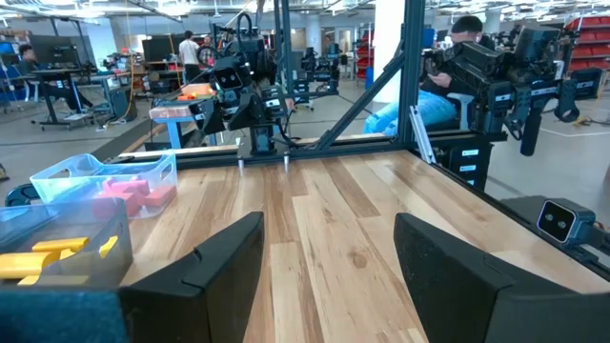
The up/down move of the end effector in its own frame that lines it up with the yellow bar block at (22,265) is 6.6 in down.
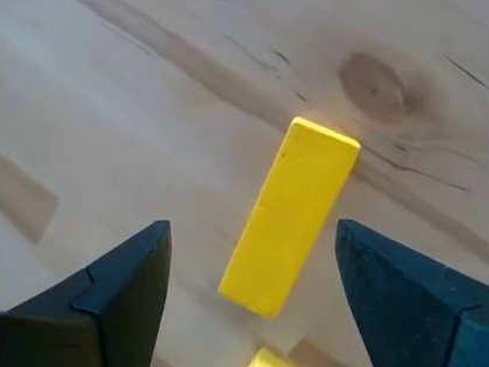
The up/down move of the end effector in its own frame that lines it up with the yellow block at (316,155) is 0.6 in up.
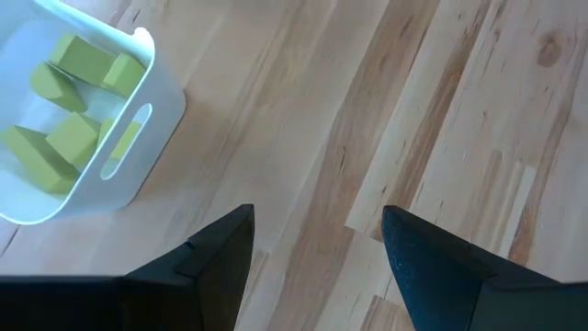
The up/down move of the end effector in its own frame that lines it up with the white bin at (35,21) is 3.5 in up.
